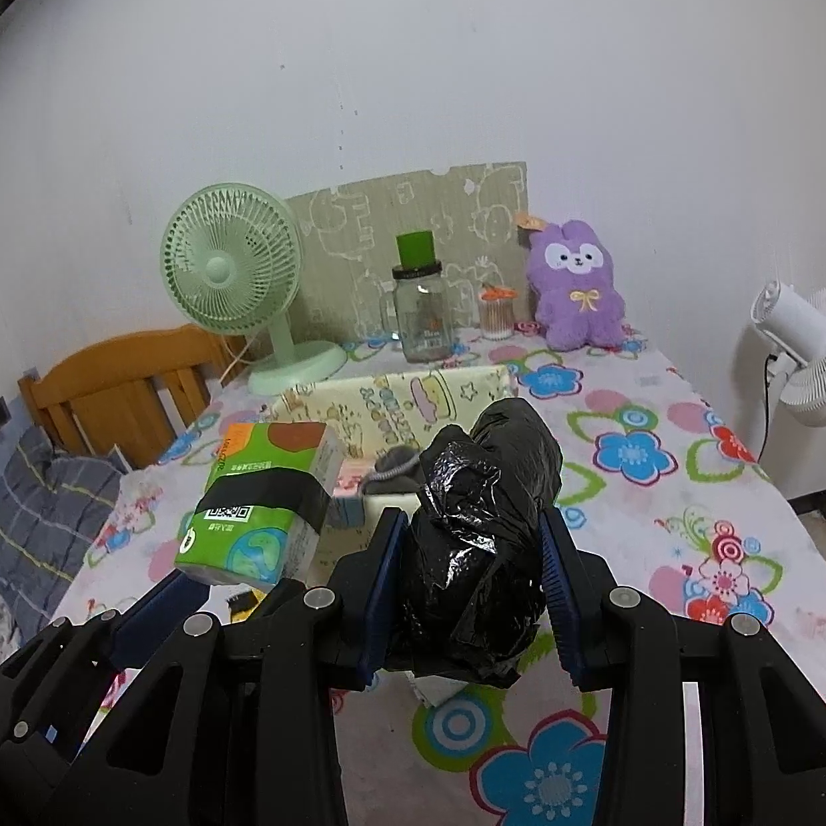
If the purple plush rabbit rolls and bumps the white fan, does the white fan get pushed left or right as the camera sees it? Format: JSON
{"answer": "right"}

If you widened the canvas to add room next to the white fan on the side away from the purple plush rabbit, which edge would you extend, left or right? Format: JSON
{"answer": "right"}

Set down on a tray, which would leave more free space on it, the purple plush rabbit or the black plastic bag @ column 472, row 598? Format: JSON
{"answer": "the black plastic bag"}

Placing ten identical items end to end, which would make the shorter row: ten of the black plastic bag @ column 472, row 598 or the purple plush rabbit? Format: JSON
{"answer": "the black plastic bag"}

